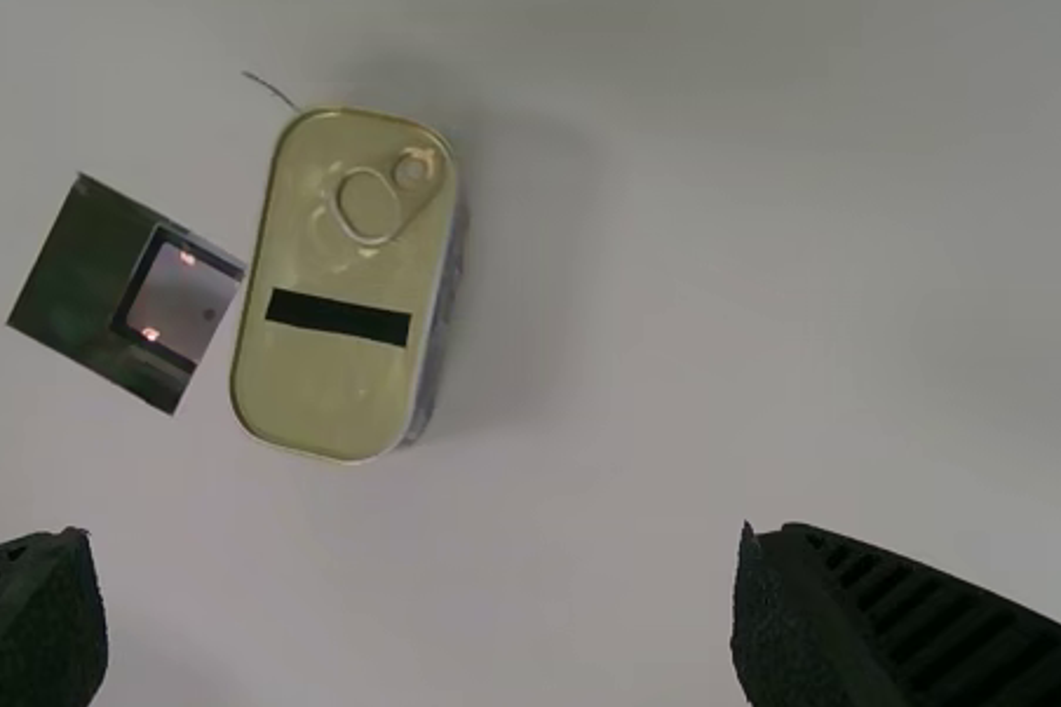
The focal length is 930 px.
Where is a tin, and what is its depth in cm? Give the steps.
Location: (336, 311)
Opposite edges: (319, 455), (387, 114)
Span in the image = √((387 - 319)² + (455 - 114)²) = 348 px
Physical span ≈ 10.2 cm
Depth = focal length · physical span / span in the image = 930 · 10.2 / 348 = 27.3 cm
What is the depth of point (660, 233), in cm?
30.7
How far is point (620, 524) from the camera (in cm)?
31.3
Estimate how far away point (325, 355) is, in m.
0.273
